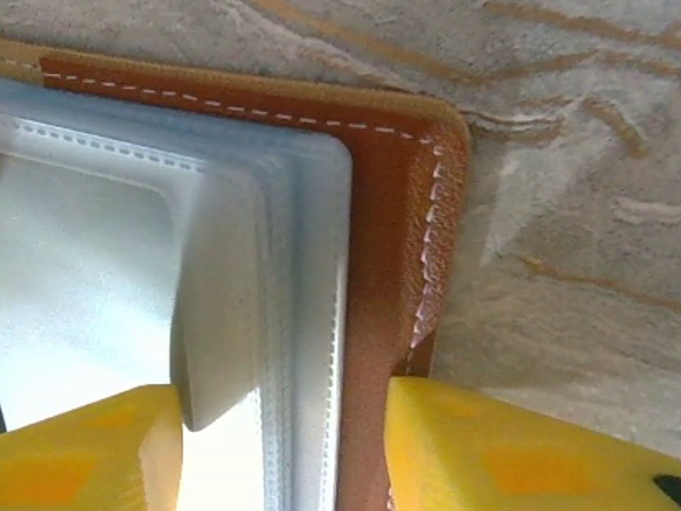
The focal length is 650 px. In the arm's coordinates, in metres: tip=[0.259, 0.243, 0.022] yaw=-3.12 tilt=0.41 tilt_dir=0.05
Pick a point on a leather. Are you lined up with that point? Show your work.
Leather: at (404, 140)
Going straight down, the gripper lands at: (284, 410)
Offset right in the picture: about 0.014 m
Offset up in the picture: about 0.043 m
Picture right, in the arm's axes = (cos(yaw), sin(yaw)) = (cos(-3.12), sin(-3.12)) = (-1.000, -0.022)
Picture up, in the arm's axes = (-sin(yaw), cos(yaw)) = (0.022, -1.000)
Move = offset right * picture right + offset up * picture up = 0.014 * (-1.000, -0.022) + 0.043 * (0.022, -1.000) = (-0.013, -0.043) m
Target = tip + move = (0.259, 0.243) + (-0.013, -0.043) = (0.246, 0.200) m
Length of the move = sqrt((-0.013)^2 + (-0.043)^2) = 0.045 m
Lined up (within 0.02 m)? 0.045 >= 0.02, so no
